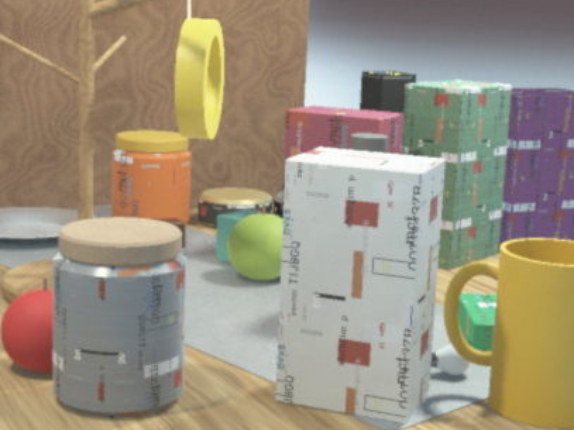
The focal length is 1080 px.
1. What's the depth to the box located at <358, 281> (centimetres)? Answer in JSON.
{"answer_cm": 68.0}
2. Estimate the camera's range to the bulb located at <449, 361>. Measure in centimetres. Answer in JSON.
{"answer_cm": 76.9}
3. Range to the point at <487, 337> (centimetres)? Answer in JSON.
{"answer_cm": 81.6}
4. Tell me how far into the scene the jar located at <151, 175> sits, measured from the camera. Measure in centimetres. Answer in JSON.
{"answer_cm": 117.4}
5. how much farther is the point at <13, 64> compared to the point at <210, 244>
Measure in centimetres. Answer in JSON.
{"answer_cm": 21.0}
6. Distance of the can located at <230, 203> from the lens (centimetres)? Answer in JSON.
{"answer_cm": 120.8}
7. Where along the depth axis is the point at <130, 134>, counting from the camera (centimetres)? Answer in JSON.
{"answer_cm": 120.7}
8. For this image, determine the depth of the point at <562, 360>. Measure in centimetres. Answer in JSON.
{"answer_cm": 68.1}
